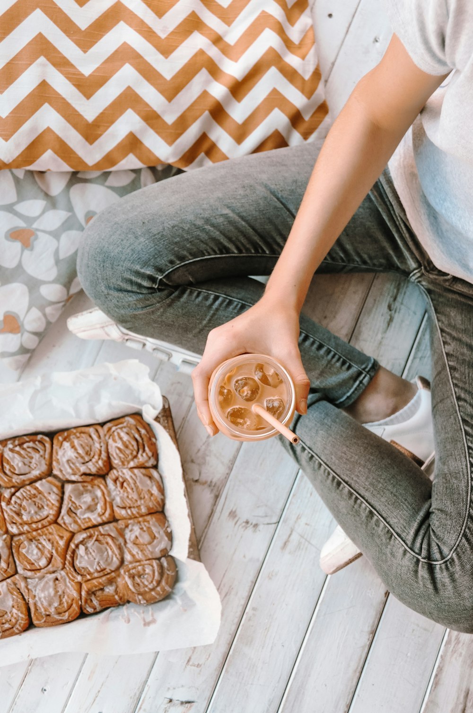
> Of the two, the plastic cup and the white sneaker at (409, 445), which one is farther back? Reply in plain English.
Measured from the camera, the farther of the plastic cup and the white sneaker at (409, 445) is the white sneaker.
> Determine whether the cinnamon roll at (52, 598) is positioned at a distance of less than 20 inches from the camera.
no
> Estimate depth: the spot at pixel (127, 478). Round it. Reply in plain English.
From where the picture was taken, the spot at pixel (127, 478) is about 37 inches away.
> How much distance separates the camera from the spot at pixel (22, 147)? Round it. Reply in plain English.
Relative to the camera, the spot at pixel (22, 147) sits at a depth of 36 inches.
> Give me the range from the camera to the spot at pixel (156, 585). Round it. Reply in plain English.
From the viewpoint of this photo, the spot at pixel (156, 585) is 37 inches away.
> Camera-to-spot at pixel (94, 386) range? Round it. Reply in plain English.
The camera sees the spot at pixel (94, 386) at a depth of 38 inches.
